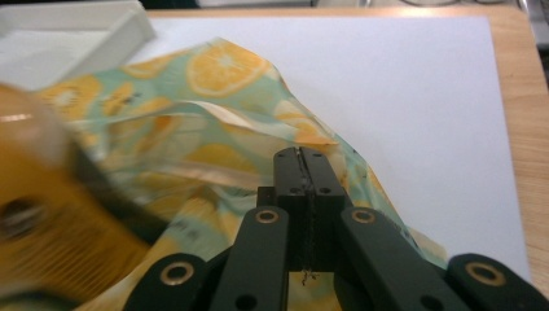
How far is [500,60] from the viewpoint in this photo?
10.08 inches

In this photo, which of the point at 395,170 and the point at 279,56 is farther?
the point at 279,56

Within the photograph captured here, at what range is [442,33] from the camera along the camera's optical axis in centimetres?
26.7

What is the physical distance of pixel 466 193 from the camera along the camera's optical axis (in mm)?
175

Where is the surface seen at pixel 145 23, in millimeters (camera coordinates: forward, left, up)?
(351, 161, 164)

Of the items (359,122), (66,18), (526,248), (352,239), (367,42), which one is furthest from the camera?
(66,18)

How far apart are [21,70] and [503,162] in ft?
1.799

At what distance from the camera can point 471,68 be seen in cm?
23.6

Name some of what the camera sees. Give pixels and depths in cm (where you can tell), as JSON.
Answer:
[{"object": "white mat", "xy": [414, 96], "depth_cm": 22.6}, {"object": "bottle", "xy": [45, 214]}, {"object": "cloth", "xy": [214, 130]}, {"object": "tray", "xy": [70, 39], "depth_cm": 41.7}]

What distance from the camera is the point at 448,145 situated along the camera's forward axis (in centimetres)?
19.6

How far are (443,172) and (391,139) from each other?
0.041 meters

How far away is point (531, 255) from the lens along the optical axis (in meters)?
0.157

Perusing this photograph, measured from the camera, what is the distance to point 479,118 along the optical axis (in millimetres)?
206

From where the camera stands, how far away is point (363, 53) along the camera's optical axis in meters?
0.269

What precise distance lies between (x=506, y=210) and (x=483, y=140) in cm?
5.2

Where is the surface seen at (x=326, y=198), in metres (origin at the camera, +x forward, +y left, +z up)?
(0.078, -0.015, -0.012)

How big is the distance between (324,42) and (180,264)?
283 millimetres

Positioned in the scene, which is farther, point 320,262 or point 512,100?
point 512,100
